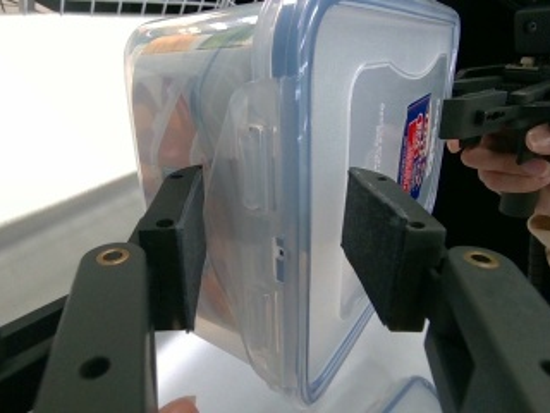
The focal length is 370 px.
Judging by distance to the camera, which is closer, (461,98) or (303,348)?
(303,348)

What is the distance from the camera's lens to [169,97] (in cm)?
13.0

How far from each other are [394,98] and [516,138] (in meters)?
0.145

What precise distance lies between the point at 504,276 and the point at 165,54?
0.118m

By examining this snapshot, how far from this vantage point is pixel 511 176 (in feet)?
0.932

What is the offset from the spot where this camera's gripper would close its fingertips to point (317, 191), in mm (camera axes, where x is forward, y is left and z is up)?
(7, -15, 0)

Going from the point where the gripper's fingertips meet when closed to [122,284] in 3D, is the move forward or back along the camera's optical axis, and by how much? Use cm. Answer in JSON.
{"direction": "back", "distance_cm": 4.2}

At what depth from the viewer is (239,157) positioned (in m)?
0.111

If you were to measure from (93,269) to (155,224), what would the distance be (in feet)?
0.054

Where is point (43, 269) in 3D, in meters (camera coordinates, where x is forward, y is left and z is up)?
(0.314, 0.204, -0.055)

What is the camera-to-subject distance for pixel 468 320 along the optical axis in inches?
2.59

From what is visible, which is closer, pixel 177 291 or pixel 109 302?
pixel 109 302

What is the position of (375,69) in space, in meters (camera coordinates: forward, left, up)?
(0.153, -0.040, 0.055)

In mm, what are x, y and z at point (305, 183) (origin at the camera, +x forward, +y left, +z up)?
(105, -8, 6)

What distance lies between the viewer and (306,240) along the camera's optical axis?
114 mm

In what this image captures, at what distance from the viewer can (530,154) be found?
255 millimetres

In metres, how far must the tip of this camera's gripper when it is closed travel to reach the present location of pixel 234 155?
0.016

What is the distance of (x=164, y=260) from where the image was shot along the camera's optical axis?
81mm

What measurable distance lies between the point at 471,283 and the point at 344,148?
0.074 metres

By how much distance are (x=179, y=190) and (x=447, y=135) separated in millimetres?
181

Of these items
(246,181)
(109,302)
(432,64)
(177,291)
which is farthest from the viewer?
(432,64)

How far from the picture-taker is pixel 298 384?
5.80 inches

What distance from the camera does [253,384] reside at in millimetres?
345

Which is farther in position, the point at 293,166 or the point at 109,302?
the point at 293,166

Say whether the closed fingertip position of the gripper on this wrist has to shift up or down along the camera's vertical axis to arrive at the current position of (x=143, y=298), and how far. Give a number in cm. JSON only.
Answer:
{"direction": "down", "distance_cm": 2.0}

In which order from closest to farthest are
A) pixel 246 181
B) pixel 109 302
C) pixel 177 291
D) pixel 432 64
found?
pixel 109 302
pixel 177 291
pixel 246 181
pixel 432 64
